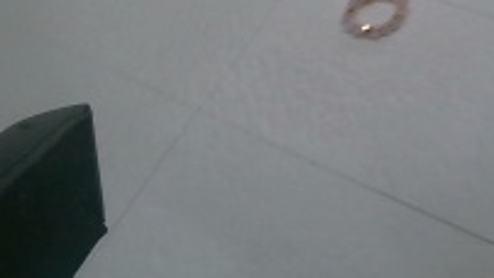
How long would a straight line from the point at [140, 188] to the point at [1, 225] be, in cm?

14.7

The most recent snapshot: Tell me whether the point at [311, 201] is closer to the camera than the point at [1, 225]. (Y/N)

N

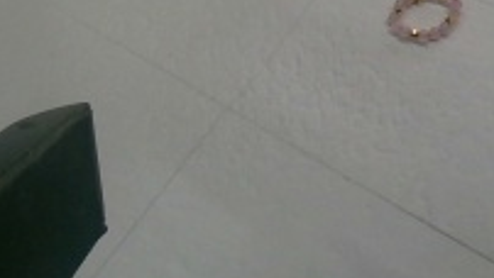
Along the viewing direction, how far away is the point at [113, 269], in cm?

19.5

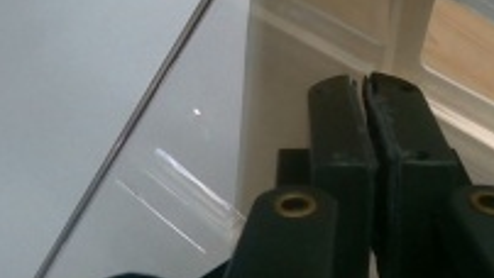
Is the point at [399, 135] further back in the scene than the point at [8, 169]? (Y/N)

N

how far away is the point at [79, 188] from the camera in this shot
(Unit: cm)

33.7

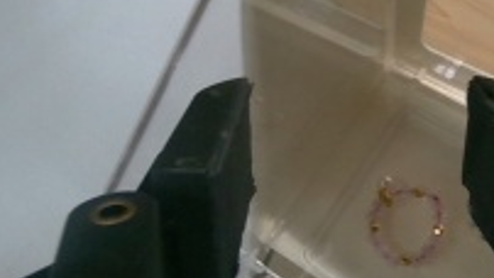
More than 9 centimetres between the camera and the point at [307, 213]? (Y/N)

Y

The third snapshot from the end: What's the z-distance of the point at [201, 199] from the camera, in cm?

19.8

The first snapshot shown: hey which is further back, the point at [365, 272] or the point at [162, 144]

point at [162, 144]

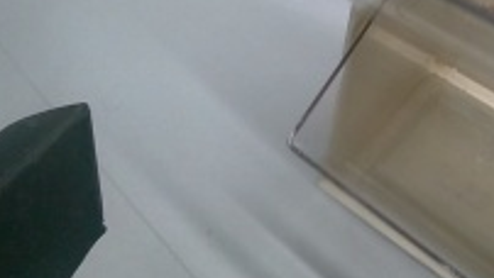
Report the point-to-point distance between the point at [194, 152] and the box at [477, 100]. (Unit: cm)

18.1

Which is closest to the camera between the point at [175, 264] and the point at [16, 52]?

point at [175, 264]

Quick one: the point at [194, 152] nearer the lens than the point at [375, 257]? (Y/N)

N

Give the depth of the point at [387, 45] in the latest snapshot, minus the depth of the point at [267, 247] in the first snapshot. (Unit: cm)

6.8

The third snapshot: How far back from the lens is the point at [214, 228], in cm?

31.5

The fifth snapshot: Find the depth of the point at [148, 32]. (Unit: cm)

39.5

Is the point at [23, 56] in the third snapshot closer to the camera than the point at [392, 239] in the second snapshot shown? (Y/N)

N

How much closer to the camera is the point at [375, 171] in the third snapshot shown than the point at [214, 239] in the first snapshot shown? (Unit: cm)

11.8

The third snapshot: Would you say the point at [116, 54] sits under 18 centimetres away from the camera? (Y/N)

N

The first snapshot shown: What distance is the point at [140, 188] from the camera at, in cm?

21.4

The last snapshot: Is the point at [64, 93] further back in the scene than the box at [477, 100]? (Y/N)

Y

